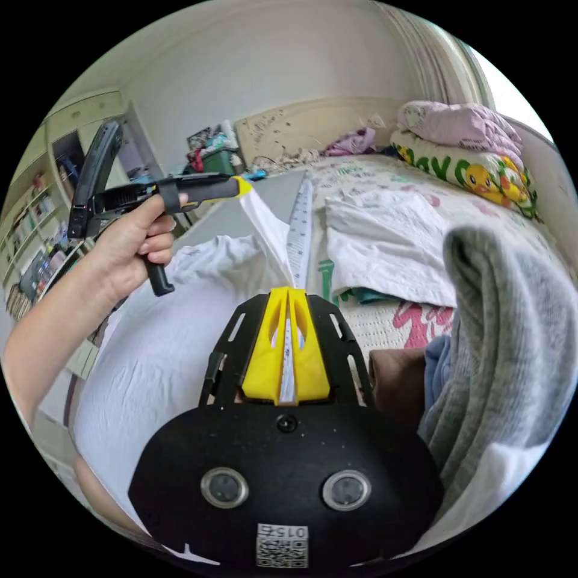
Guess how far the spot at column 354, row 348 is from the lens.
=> Roughly 0.074 metres.
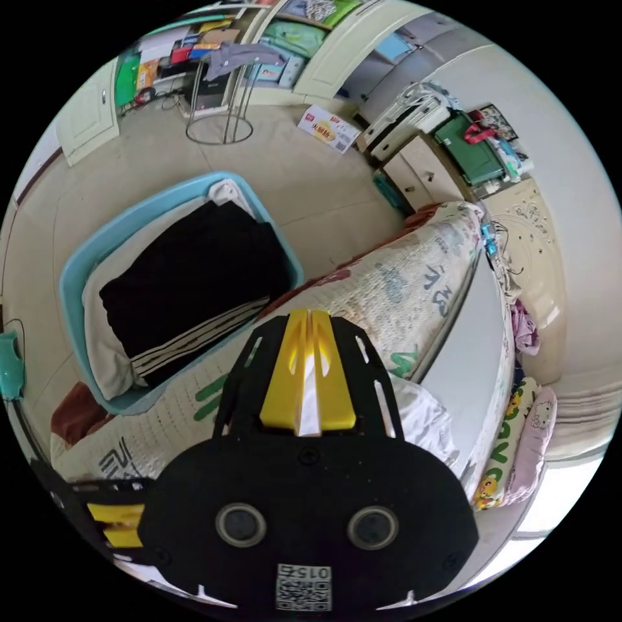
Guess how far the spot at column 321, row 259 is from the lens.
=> Roughly 0.726 metres.
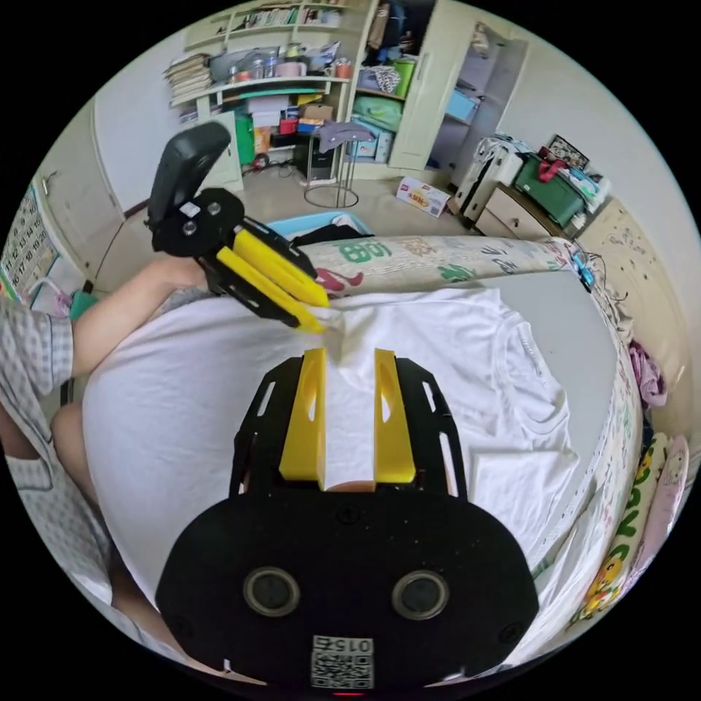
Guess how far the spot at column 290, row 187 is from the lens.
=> Roughly 1.207 metres.
